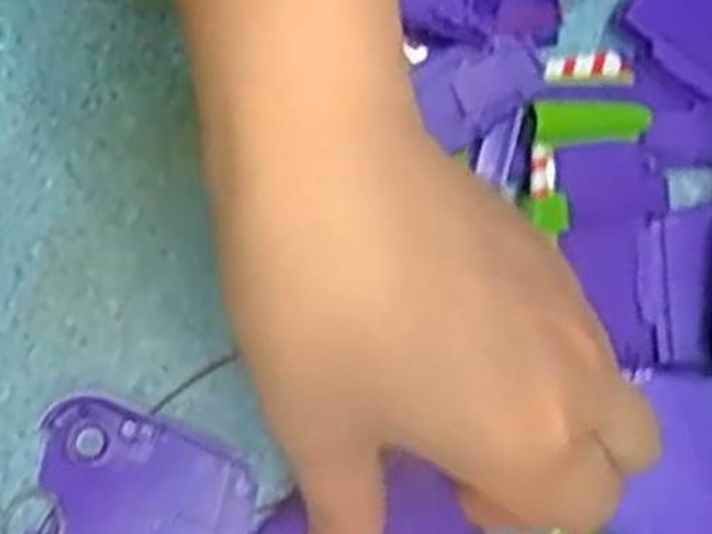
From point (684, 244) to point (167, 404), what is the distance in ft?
0.514

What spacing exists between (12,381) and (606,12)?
21.3cm

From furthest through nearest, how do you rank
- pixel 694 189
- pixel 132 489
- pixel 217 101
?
1. pixel 694 189
2. pixel 132 489
3. pixel 217 101

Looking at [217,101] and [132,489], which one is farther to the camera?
[132,489]

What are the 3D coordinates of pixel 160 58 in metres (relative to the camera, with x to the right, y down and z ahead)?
(-0.059, -0.063, 0.331)

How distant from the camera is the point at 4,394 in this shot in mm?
306

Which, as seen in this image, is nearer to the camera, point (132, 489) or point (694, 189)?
point (132, 489)

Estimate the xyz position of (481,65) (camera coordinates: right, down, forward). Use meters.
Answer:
(0.036, -0.058, 0.326)

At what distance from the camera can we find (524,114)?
329mm

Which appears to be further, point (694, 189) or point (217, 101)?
point (694, 189)

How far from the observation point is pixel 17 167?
31.9cm

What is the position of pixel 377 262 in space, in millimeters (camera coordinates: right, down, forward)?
(4, -1, 229)

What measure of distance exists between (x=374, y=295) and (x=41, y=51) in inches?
6.16

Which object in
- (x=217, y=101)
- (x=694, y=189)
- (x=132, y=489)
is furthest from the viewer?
(x=694, y=189)

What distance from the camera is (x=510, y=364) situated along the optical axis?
0.777 ft

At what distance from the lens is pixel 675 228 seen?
1.100 ft

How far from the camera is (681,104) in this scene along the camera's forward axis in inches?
13.54

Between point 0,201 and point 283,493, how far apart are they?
0.118 metres

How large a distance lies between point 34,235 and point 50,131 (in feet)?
0.105

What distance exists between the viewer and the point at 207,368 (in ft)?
1.039

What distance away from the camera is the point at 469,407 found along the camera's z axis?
9.16 inches

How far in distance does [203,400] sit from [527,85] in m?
0.131

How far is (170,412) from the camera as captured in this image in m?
0.314
